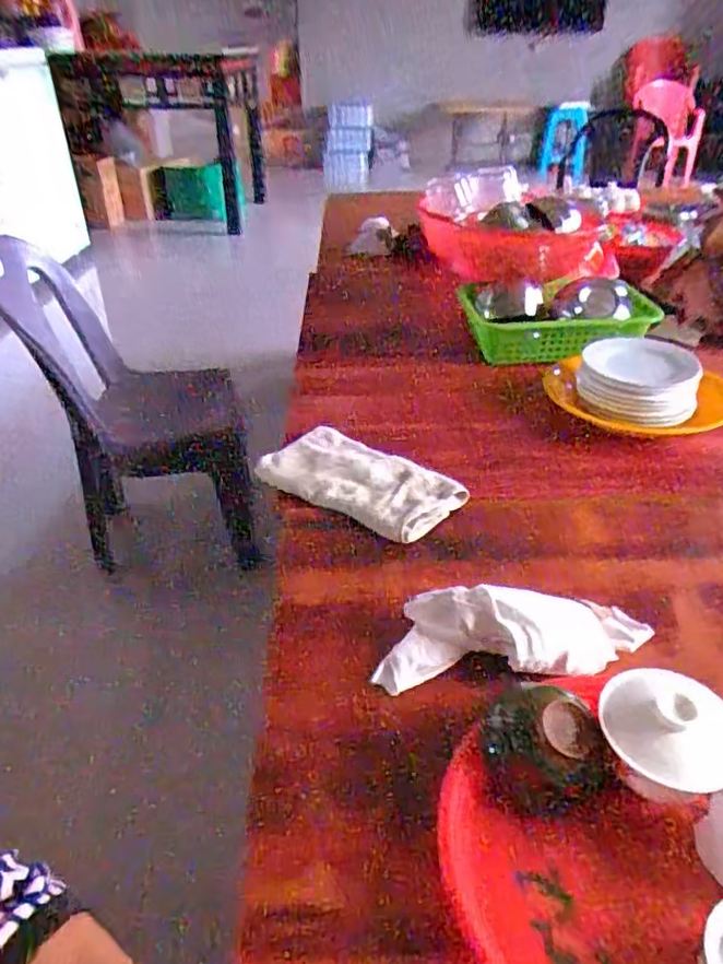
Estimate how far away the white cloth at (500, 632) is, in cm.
54.5
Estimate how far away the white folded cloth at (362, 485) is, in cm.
77.2
